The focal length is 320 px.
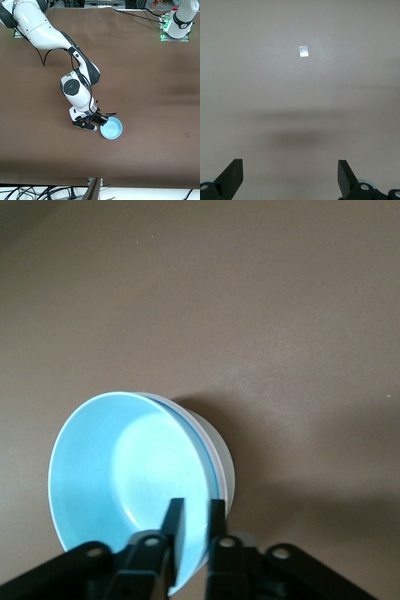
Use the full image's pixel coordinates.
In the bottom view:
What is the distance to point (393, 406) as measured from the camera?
0.181 m

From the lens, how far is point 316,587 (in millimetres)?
91

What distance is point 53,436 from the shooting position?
11.80 inches

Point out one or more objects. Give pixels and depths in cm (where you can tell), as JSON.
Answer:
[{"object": "blue bowl", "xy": [122, 470], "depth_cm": 24.6}, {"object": "white bowl", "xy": [223, 466]}]

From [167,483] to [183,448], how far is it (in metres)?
0.029

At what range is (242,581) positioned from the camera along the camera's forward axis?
90mm

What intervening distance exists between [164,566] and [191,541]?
0.348 feet

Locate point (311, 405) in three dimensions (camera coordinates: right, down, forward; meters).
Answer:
(0.072, 0.003, 0.202)

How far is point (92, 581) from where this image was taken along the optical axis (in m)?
0.106

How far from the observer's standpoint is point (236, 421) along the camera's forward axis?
0.224 metres

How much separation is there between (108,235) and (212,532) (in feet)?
0.832

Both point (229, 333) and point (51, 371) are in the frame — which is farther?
point (51, 371)

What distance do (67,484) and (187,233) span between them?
7.85 inches

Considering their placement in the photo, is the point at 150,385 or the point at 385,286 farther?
the point at 150,385

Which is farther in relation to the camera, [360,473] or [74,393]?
[74,393]

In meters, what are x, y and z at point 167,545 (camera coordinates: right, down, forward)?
(-0.012, 0.054, 0.121)

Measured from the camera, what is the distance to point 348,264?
19.2 cm

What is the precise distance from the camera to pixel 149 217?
25.6 cm
